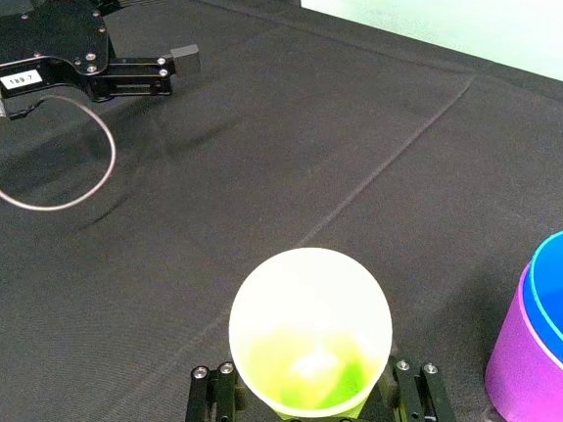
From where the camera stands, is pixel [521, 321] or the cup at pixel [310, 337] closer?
Pixel [521, 321].

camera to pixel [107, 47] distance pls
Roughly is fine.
249 millimetres.

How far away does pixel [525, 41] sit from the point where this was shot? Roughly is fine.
604 millimetres.

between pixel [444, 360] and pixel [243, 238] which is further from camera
Pixel [243, 238].

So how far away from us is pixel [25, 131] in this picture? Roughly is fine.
406 millimetres.

